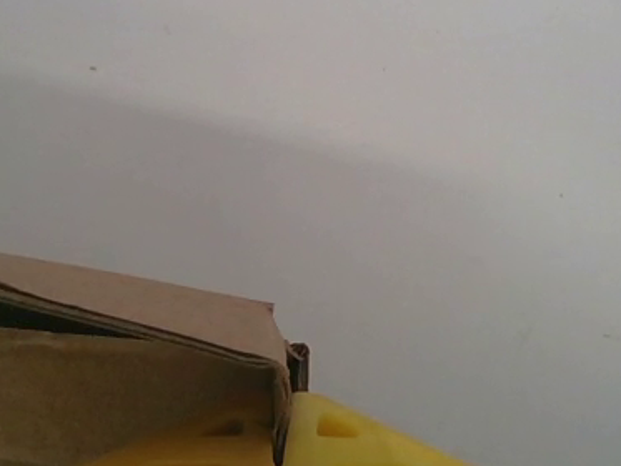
Q1. How much is the distance from the spot at pixel (618, 104) to the spot at pixel (463, 22) in mm? Roughly is fine. Digits only.
A1. 70

Q2. How much is the distance from the spot at pixel (233, 448) to the spot at pixel (55, 215) in mm? Roughly is fine. Digits only.
A2. 157

Q3. How much is the distance from the spot at pixel (30, 142) to the spot at pixel (458, 406) in mm? Roughly is fine. Digits only.
A3. 167

Q4. Determine whether the spot at pixel (463, 22) is positioned at a distance of less than 600 mm from the camera. (yes/no)
A4. yes

Q5. Depth reading at the spot at pixel (233, 448) in mm? Roughly is fine. Digits only.
A5. 77

Q6. Okay, the spot at pixel (458, 406) versus the spot at pixel (443, 69): which one's closer to the camera?
A6. spot at pixel (458, 406)

Q7. Range to the spot at pixel (30, 142) in mm? Roughly is fine. Digits only.
A7. 219

